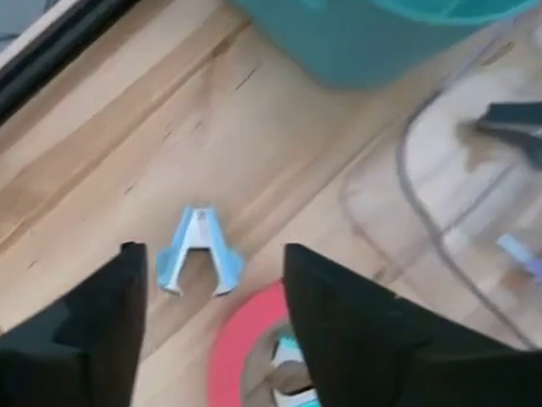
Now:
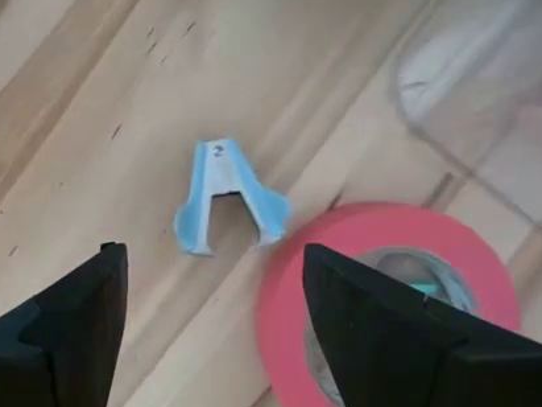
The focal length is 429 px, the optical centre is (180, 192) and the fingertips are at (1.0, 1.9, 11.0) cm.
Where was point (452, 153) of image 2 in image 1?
[387, 254]
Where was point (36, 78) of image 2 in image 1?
[82, 141]
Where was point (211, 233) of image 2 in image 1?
[184, 276]
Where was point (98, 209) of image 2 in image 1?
[103, 242]
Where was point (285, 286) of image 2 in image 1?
[231, 330]
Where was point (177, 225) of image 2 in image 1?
[158, 264]
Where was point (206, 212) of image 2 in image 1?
[181, 258]
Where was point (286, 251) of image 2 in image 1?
[237, 306]
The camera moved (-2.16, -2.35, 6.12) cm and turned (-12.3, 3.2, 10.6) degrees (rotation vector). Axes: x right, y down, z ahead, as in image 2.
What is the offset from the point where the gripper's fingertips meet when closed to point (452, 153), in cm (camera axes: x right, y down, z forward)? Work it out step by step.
Same point in image 1: (387, 254)
Lens distortion: small
With the camera's turn undone = (387, 254) rotated by (12.3, -3.2, -10.6) degrees = (358, 126)
Disparity in x = 358 - 452 = -94 px
Pixels from centre = 358 - 180 = 178 px
Depth = (focal length * move right - pixels from centre * move ahead) / disparity = (429 * (-2.16) - 178 * 6.12) / (-94) = (-926.64 - 1089.36) / (-94) = -2016 / (-94) = 21.4 cm
Right of the camera: about 13.7 cm
Down from the camera: about -2.0 cm
From the fingertips = (right, down, depth) - fingertips = (13.7, -2.0, 21.4) - (1.0, 1.9, 11.0) = (12.7, -3.9, 10.4) cm
Would the fingertips close on that exact spot? no
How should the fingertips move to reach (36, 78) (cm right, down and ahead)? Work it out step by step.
Same point in image 1: (82, 141)
Lens distortion: small
With the camera's turn undone = (82, 141) rotated by (12.3, -3.2, -10.6) degrees = (34, 66)
Disparity in y = 66 - 78 = -12 px
Pixels from centre = 66 - 192 = -126 px
Depth = (focal length * move down - pixels from centre * move ahead) / disparity = (429 * (-2.35) - (-126) * 6.12) / (-12) = (-1008.15 - (-771.12)) / (-12) = -237.03 / (-12) = 19.8 cm
Right of the camera = (x - centre x) * depth / focal length = (36 - 180) * 19.8 / 429 = -6.6 cm
Down from the camera = (y - centre y) * depth / focal length = (78 - 192) * 19.8 / 429 = -5.3 cm
From the fingertips = (right, down, depth) - fingertips = (-6.6, -5.3, 19.8) - (1.0, 1.9, 11.0) = (-7.6, -7.2, 8.8) cm
Would the fingertips close on that exact spot? no
